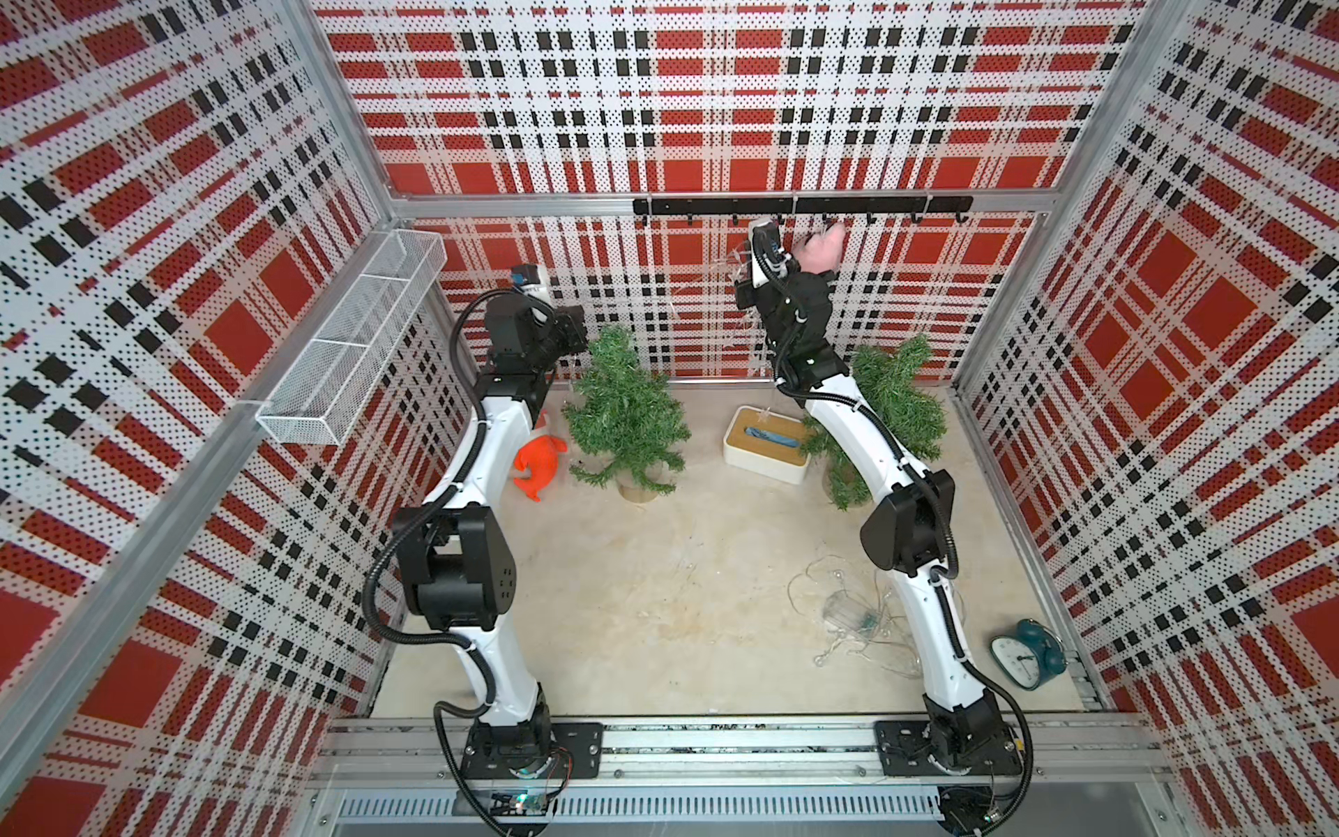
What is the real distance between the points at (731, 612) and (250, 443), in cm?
71.9
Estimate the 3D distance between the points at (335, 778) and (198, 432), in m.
0.520
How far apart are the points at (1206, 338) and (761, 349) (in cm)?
77.0
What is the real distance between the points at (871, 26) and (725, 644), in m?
0.966
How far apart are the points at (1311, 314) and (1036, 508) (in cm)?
53.5
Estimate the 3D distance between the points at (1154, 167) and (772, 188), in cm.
56.5
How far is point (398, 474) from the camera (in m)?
0.962
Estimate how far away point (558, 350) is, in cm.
76.3
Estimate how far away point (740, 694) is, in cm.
80.3
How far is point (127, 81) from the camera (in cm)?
51.3
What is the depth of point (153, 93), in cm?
53.8
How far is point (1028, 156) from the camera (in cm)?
86.6
